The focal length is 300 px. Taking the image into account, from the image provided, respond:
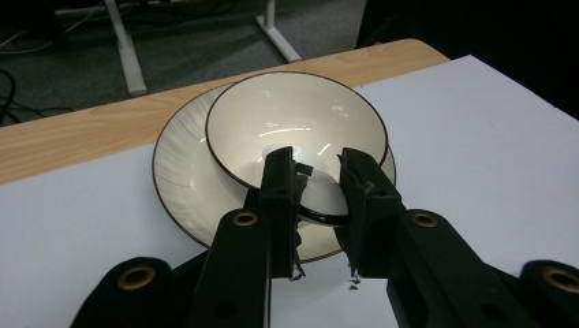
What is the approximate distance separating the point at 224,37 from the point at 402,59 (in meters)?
1.433

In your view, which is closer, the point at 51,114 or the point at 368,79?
the point at 368,79

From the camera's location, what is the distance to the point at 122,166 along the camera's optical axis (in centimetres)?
24.3

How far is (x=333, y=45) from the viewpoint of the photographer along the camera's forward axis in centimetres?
169.1

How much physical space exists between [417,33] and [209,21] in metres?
1.202

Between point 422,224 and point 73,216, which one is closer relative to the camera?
point 422,224

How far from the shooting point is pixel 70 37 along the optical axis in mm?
1516

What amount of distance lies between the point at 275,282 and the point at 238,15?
193.9cm

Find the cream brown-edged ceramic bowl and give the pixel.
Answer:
(294, 126)

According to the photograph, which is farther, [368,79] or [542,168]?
[368,79]

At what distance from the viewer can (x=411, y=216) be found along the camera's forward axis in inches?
2.92

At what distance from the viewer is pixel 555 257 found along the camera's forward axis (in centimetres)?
22.6

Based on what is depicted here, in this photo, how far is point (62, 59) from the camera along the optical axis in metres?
1.390

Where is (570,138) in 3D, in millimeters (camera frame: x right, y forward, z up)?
(307, 322, 28)

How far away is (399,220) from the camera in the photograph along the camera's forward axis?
75 mm

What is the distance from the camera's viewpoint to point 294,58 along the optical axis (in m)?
1.542

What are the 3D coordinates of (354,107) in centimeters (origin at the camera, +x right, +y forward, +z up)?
(4.7, 21.5, 4.1)

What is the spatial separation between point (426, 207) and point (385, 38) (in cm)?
123.4
